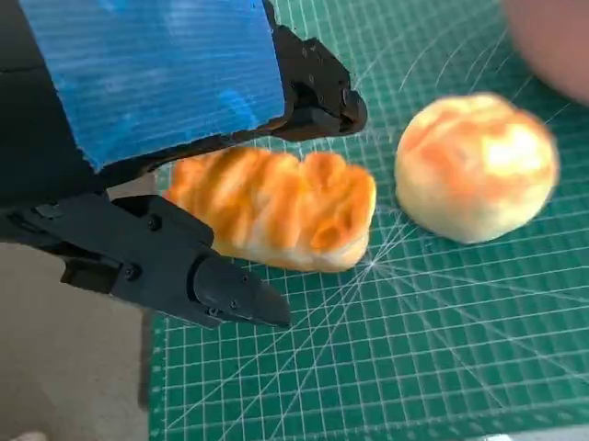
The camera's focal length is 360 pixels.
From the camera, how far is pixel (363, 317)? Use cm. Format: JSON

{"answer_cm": 18.3}

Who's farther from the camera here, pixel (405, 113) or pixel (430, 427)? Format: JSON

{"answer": "pixel (405, 113)"}

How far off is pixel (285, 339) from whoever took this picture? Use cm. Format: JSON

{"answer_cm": 18.3}

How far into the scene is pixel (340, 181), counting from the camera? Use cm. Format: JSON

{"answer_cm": 16.3}

